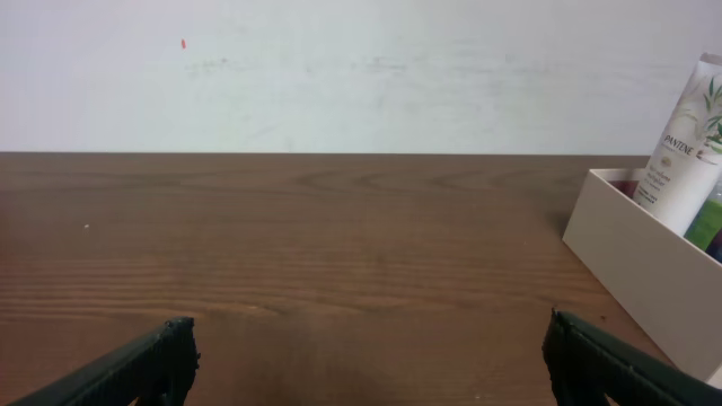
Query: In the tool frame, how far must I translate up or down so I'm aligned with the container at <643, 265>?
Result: 4.4 inches down
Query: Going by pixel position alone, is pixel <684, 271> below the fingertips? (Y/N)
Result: N
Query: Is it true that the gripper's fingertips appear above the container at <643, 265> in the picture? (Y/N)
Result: N
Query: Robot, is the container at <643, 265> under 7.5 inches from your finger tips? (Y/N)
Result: N
